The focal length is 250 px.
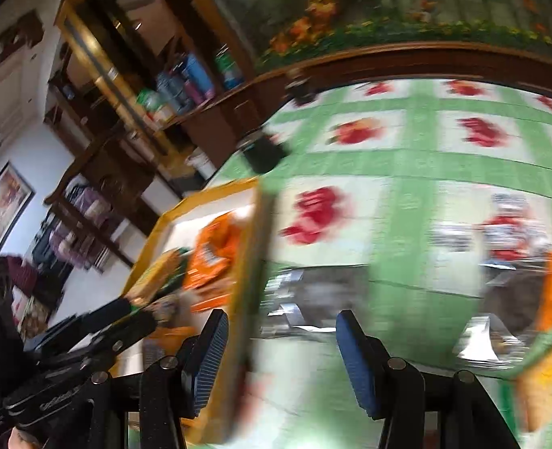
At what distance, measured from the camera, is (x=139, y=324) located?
5.56 inches

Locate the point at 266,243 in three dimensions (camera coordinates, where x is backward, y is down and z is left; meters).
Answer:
(-0.281, 0.021, 0.011)

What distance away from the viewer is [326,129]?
40.4 cm

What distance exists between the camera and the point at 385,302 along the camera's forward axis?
0.571 ft

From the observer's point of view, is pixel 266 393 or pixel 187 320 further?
pixel 187 320

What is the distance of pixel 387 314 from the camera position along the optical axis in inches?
6.56

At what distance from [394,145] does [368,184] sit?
8.8 centimetres

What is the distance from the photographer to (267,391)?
164 millimetres

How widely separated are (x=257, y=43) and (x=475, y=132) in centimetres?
132.7

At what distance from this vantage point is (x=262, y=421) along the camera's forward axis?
147mm

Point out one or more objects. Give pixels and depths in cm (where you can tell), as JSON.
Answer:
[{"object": "red-and-white packet", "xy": [510, 234]}, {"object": "crumpled silver foil wrapper", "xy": [309, 294], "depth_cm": 18.1}]

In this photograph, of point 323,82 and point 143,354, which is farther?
point 323,82

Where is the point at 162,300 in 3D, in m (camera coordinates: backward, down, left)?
(-0.241, 0.080, 0.124)

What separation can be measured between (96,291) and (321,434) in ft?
9.292

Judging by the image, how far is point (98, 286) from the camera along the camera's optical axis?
2141mm

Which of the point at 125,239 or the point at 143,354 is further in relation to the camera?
the point at 125,239

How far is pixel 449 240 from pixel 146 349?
299mm

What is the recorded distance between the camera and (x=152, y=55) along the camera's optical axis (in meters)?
1.572
